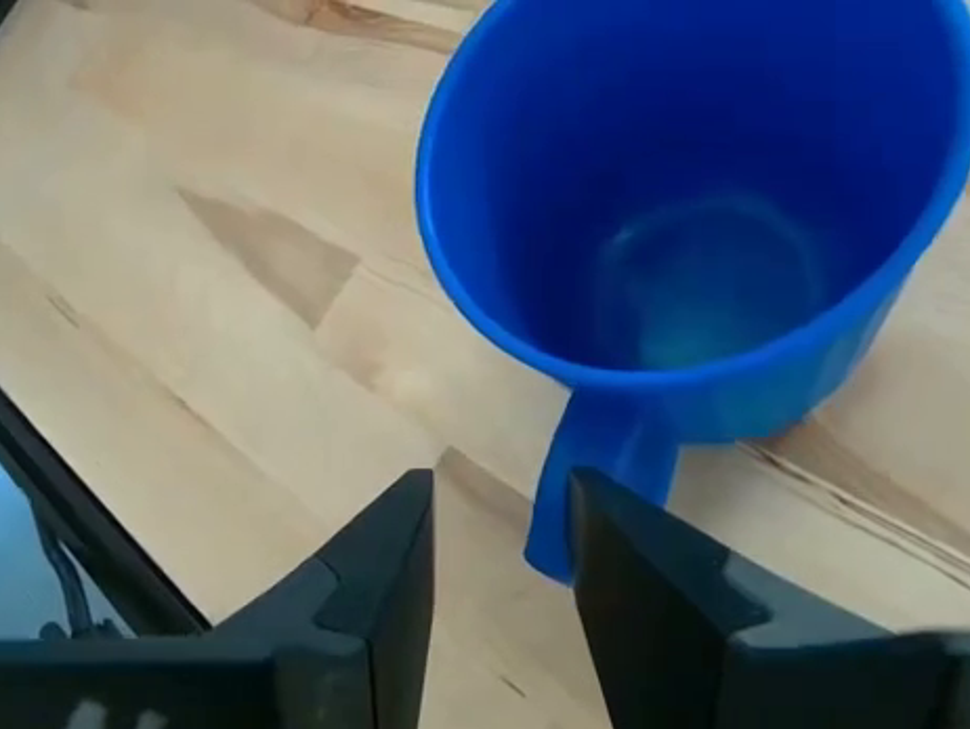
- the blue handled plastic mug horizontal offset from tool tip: right 0.053 meters
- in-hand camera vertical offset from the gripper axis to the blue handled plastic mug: up 0.048 meters
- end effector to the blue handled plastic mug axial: 0.085 meters
